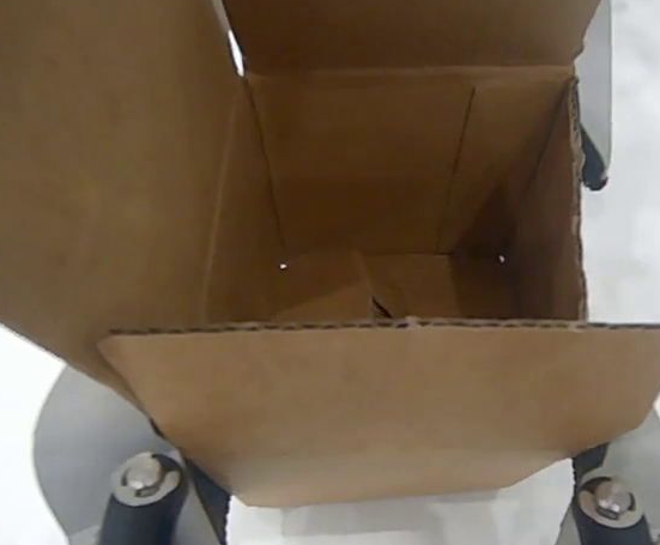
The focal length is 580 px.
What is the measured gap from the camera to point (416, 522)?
0.517 feet

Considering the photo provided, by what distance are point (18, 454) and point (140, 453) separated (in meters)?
0.12

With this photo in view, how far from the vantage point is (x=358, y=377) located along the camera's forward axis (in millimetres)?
79

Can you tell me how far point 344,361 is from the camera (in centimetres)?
7.6

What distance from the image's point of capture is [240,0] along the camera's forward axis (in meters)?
0.11

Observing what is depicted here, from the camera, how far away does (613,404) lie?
0.277 feet

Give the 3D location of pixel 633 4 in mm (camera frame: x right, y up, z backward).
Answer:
(138, 123, -264)

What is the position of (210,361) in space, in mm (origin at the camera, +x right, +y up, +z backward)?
(-16, -12, -77)

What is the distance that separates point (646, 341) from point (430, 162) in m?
0.08

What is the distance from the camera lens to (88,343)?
0.08 metres

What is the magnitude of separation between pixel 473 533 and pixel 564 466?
0.115ft

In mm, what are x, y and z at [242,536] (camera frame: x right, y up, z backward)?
(-26, -76, -160)

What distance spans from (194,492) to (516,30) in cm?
10.2

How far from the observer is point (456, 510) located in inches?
6.24

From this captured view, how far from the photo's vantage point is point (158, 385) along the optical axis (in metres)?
0.08

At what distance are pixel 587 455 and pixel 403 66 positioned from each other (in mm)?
83

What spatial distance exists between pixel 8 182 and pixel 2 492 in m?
0.15

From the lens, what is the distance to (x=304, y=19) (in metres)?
0.11
